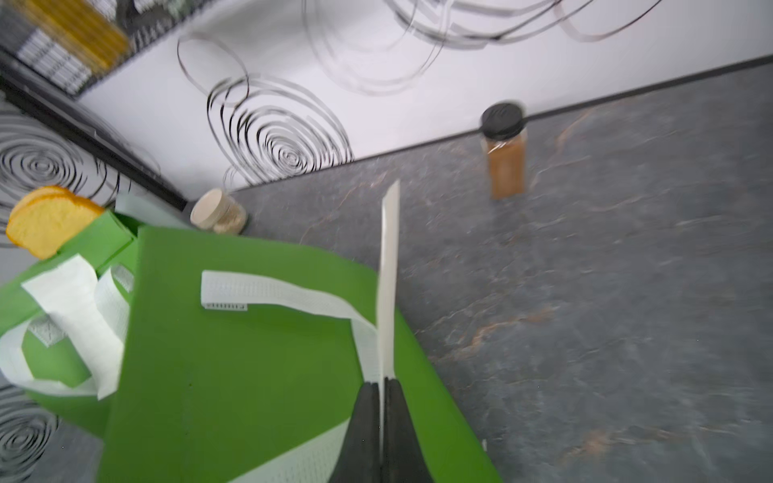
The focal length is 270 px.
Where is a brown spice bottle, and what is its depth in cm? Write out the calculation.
Location: (506, 163)
Edges: (500, 101), (509, 196)
Size in pixels = √((509 - 500)² + (196 - 101)²) = 95 px
True size ≈ 10.6 cm
Depth = focal length · true size / size in pixels = 270 · 10.6 / 95 = 30.1 cm
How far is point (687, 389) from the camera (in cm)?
20.9
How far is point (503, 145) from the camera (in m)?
0.286
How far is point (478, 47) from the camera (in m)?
0.366
